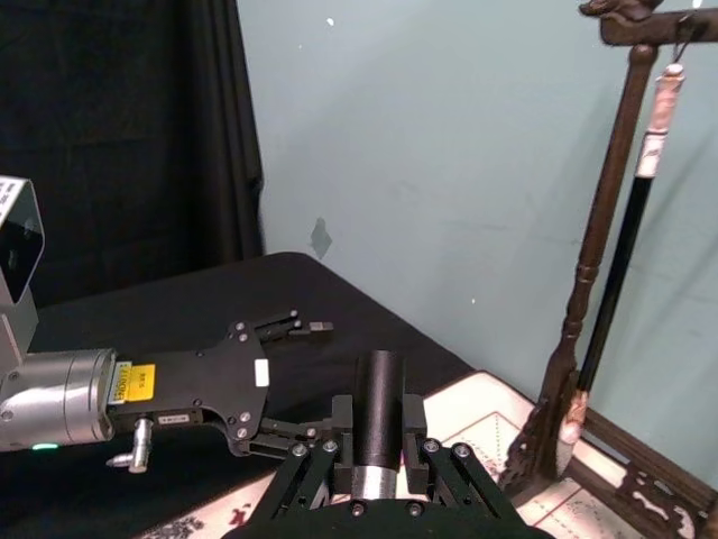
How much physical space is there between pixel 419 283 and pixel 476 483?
1.441 ft

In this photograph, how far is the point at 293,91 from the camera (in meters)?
0.715

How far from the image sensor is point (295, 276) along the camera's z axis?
71.0 cm

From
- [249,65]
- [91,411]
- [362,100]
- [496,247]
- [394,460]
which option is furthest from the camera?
[249,65]

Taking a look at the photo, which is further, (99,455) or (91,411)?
(99,455)

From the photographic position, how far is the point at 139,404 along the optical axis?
0.264 meters

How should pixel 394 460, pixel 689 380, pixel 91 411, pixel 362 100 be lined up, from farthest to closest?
pixel 362 100, pixel 689 380, pixel 91 411, pixel 394 460

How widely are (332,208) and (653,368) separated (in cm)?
47.9

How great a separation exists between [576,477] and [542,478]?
4.0cm

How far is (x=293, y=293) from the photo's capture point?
0.662 meters

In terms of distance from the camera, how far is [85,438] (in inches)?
10.11

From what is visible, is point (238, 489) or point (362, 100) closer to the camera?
point (238, 489)

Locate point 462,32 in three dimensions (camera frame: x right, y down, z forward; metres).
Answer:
(0.104, -0.232, 0.428)

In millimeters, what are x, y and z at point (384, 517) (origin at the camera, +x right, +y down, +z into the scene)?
(7, 60, 107)

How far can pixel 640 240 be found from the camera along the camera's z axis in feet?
1.105

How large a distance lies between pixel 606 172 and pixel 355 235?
0.440 m

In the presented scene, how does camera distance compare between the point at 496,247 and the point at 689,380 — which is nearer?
the point at 689,380

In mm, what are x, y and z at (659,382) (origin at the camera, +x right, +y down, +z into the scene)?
(241, 90, 348)

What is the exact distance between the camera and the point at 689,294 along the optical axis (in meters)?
0.318

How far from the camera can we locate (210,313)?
0.623m

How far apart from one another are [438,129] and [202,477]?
41.0 cm

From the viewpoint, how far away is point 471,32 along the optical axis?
42.0 centimetres

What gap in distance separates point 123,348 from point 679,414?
0.582m
